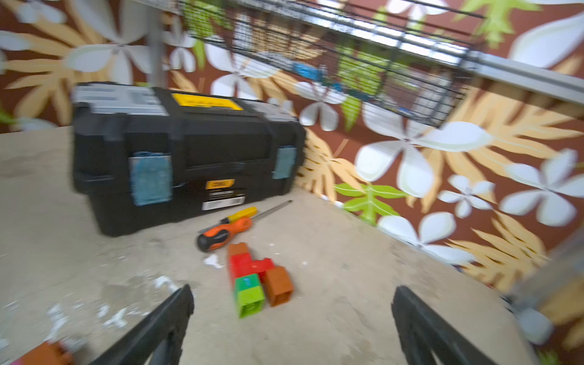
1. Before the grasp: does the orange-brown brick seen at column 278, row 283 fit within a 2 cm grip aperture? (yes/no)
No.
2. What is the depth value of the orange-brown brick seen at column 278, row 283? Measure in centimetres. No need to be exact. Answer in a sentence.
Along the camera's viewing axis, the orange-brown brick seen at column 278, row 283 is 30 cm out.
